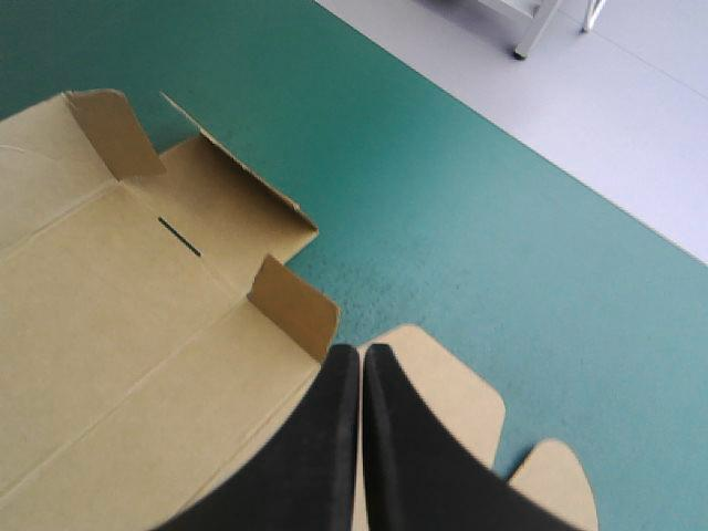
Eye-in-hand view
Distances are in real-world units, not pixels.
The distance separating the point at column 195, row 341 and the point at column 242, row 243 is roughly 0.108 m.
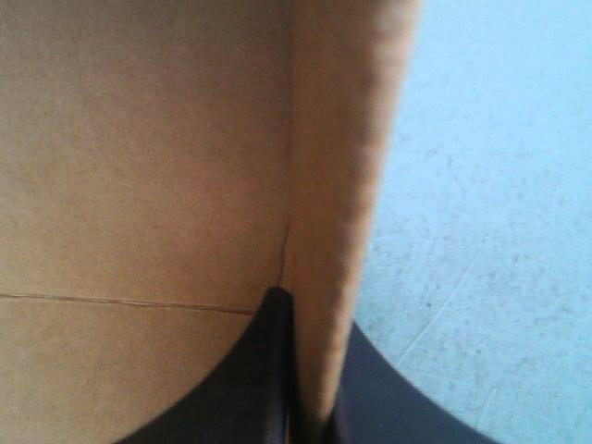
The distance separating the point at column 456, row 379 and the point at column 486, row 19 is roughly 0.179 m.
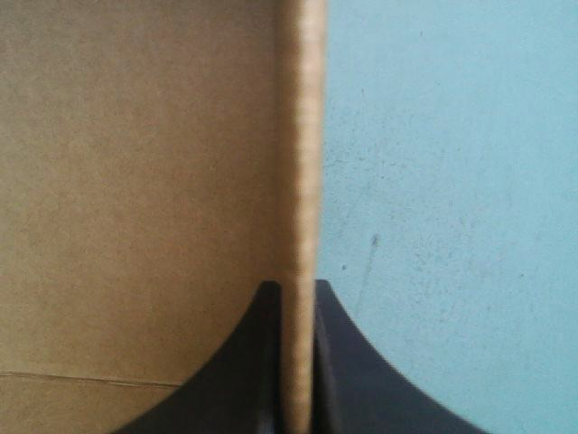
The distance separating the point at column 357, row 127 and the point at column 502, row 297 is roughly 0.197 m.
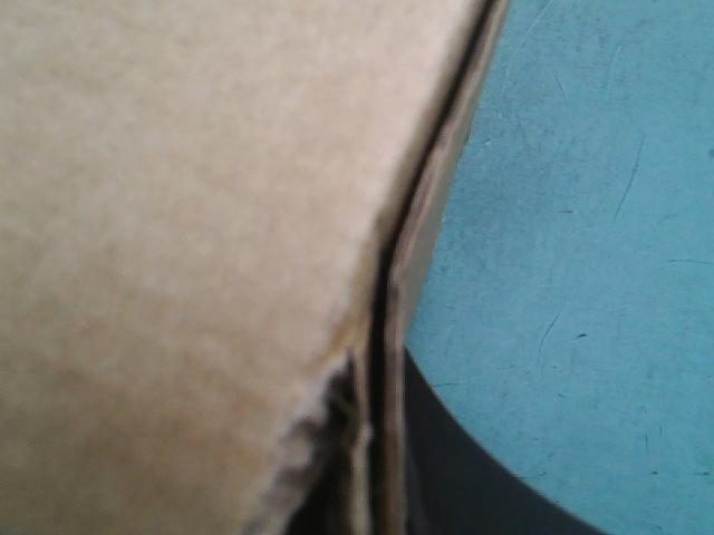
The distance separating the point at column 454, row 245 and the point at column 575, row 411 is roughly 0.085 m.
